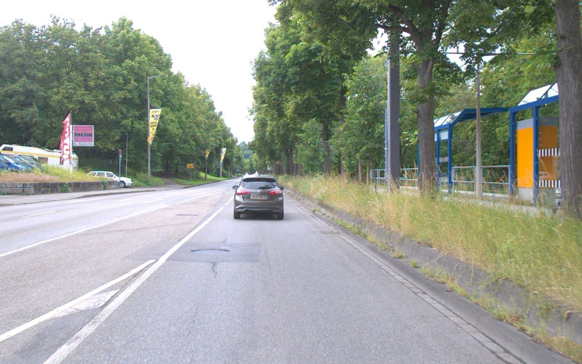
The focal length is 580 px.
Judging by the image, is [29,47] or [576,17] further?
[29,47]

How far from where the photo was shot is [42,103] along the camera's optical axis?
2213 inches

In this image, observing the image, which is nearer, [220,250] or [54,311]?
[54,311]

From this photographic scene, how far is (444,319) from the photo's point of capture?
637 cm

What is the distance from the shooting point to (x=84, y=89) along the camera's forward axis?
208 feet

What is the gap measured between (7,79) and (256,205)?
54.5m

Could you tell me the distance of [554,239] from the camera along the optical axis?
6.42 m

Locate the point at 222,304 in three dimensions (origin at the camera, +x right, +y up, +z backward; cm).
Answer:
(-82, -139, -689)

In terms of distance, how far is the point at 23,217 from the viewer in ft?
61.7

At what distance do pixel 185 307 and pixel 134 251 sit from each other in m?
4.88

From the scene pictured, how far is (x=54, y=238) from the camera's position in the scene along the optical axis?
13.3 meters

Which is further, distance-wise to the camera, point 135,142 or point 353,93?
point 135,142

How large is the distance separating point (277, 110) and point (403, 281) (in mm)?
33463

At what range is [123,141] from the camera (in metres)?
62.7

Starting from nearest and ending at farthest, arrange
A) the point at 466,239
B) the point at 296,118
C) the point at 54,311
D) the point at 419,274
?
the point at 54,311 → the point at 466,239 → the point at 419,274 → the point at 296,118

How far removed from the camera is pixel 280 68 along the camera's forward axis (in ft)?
98.9

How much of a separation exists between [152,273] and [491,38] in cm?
718

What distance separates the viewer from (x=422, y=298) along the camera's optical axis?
7.47 metres

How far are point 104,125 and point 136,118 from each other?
3.34 metres

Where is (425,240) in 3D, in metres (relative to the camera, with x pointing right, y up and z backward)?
(2.32, -0.95, -10.05)

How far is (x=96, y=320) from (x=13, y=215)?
15.7 metres

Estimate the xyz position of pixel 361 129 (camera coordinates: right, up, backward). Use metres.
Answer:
(3.21, 2.26, -26.27)

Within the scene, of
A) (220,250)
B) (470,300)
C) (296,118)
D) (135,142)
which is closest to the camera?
(470,300)
